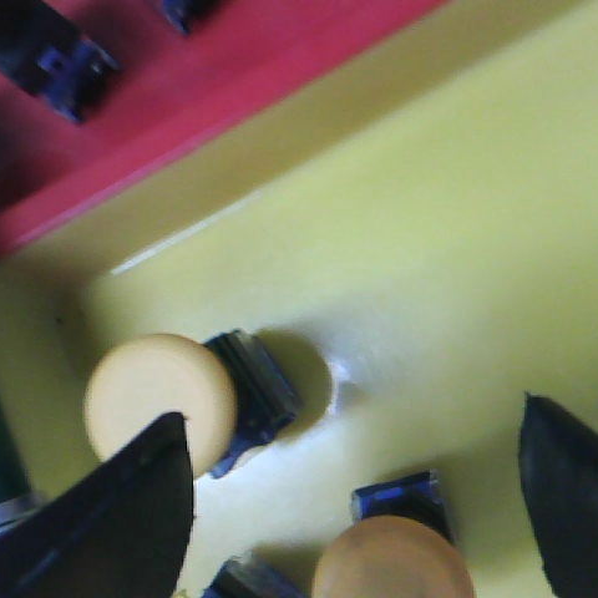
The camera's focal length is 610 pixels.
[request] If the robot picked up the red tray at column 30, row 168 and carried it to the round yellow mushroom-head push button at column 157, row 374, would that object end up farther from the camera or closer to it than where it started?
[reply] closer
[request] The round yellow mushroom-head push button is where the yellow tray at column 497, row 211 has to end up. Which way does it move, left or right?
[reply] left
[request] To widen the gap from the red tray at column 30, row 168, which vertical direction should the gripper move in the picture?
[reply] down
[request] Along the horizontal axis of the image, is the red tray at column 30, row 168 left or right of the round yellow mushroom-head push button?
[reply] left
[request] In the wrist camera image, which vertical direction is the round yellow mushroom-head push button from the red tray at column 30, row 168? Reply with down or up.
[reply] down
